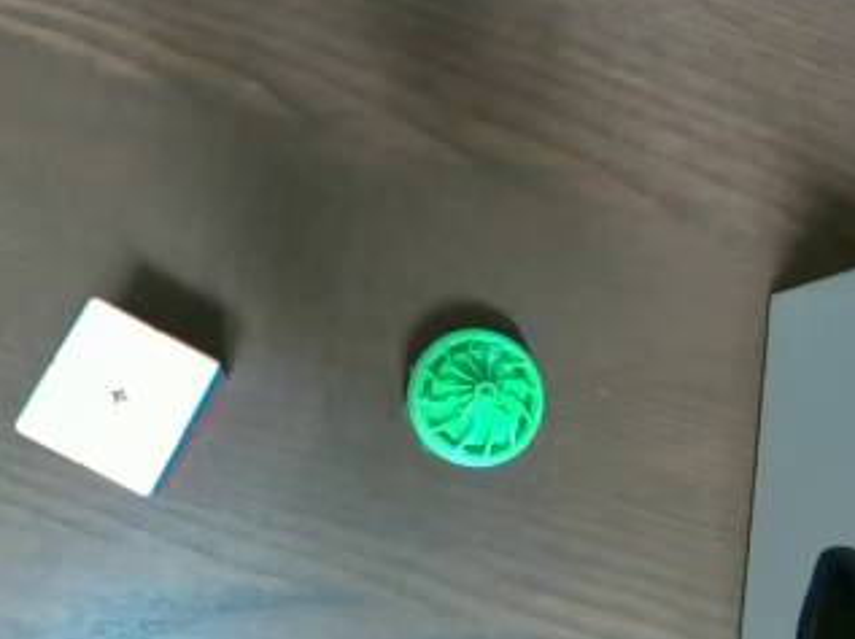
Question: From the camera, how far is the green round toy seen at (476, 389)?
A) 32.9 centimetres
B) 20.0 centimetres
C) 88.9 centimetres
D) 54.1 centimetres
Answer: A

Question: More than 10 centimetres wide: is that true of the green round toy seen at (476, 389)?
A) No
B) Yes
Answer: A

